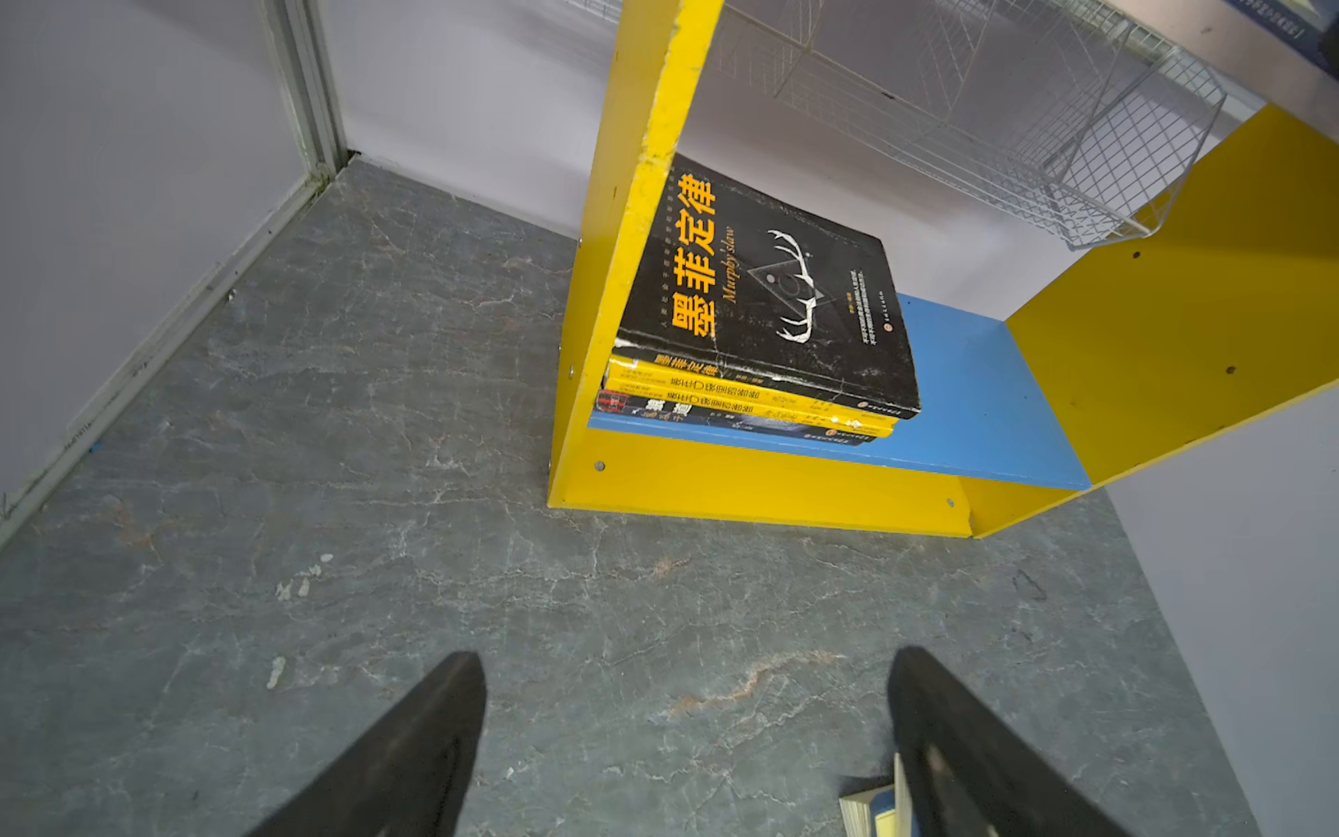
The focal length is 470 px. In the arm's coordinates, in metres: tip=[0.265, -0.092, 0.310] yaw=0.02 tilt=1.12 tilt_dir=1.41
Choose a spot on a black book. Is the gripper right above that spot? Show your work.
Black book: pixel (764, 298)
Where the gripper would land: (518, 750)
Gap right in the picture ≈ 0.091 m
Gap up in the picture ≈ 0.220 m
Picture right, in the arm's axes = (cos(yaw), sin(yaw)) = (cos(0.02), sin(0.02)) = (1.000, 0.020)
Picture up, in the arm's axes = (-sin(yaw), cos(yaw)) = (-0.020, 1.000)
Move = gap right * picture right + gap up * picture up = 0.091 * (1.000, 0.020) + 0.220 * (-0.020, 1.000) = (0.087, 0.222) m
Target = tip + move = (0.265, -0.092) + (0.087, 0.222) = (0.352, 0.130) m
Length of the move = sqrt(0.087^2 + 0.222^2) = 0.238 m
Lined up (within 0.02 m)? 0.238 >= 0.02, so no
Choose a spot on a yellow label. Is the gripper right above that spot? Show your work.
Yellow label: pixel (630, 370)
Where the gripper would land: (518, 750)
Gap right in the picture ≈ 0.012 m
Gap up in the picture ≈ 0.160 m
Picture right, in the arm's axes = (cos(yaw), sin(yaw)) = (cos(0.02), sin(0.02)) = (1.000, 0.020)
Picture up, in the arm's axes = (-sin(yaw), cos(yaw)) = (-0.020, 1.000)
Move = gap right * picture right + gap up * picture up = 0.012 * (1.000, 0.020) + 0.160 * (-0.020, 1.000) = (0.009, 0.160) m
Target = tip + move = (0.265, -0.092) + (0.009, 0.160) = (0.274, 0.068) m
Length of the move = sqrt(0.009^2 + 0.160^2) = 0.160 m
Lined up (within 0.02 m)? 0.160 >= 0.02, so no
